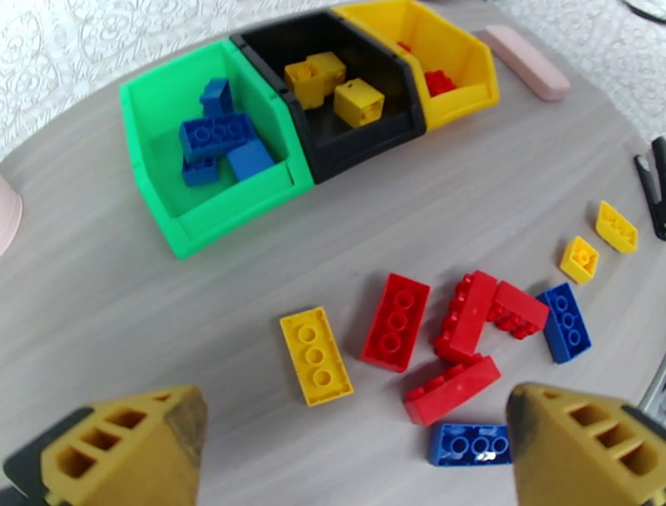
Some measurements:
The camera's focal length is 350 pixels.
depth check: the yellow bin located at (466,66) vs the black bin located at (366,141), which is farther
The yellow bin.
